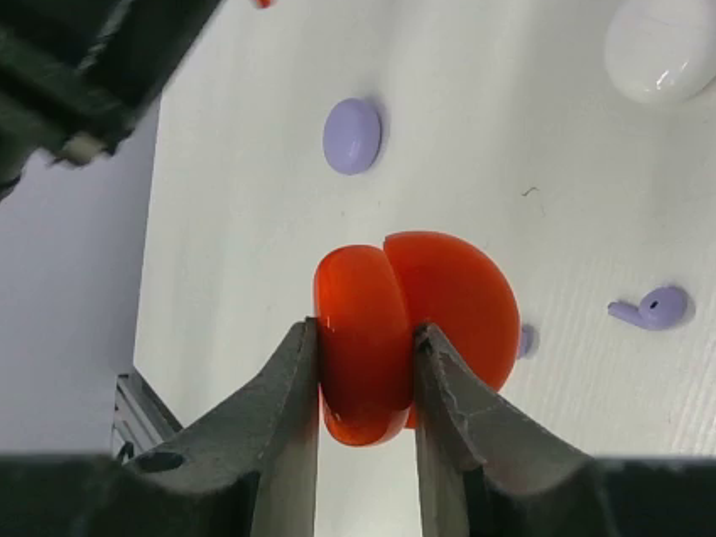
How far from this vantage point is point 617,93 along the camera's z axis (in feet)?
0.91

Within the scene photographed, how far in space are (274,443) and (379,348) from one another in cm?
5.5

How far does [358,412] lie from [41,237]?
30.80 inches

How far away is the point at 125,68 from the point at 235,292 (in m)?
0.40

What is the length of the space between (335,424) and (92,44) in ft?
0.49

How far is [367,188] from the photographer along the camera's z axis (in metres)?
0.43

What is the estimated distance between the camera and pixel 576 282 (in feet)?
0.96

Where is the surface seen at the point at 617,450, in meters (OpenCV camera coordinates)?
(0.109, 0.076, 0.273)

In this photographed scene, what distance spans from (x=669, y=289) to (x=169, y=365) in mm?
599

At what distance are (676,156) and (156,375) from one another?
66.0cm

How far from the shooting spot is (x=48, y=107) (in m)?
0.21

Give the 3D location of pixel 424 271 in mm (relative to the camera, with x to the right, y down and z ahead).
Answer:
(16, 1, 153)

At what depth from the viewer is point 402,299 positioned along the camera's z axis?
141mm

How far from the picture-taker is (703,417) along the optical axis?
24.3 cm

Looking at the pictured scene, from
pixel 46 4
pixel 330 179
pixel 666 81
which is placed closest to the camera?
pixel 46 4

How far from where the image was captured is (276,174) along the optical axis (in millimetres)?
542

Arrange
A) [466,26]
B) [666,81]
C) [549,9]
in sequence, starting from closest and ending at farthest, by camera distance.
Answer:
[666,81]
[549,9]
[466,26]

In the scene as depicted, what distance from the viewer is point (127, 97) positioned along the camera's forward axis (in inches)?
8.54

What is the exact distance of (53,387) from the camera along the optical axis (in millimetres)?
871

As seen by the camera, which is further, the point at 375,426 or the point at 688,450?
the point at 688,450

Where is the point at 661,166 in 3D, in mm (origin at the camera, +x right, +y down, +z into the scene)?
(123, -41, 261)

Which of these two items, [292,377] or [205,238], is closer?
[292,377]

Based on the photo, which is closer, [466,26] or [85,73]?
[85,73]
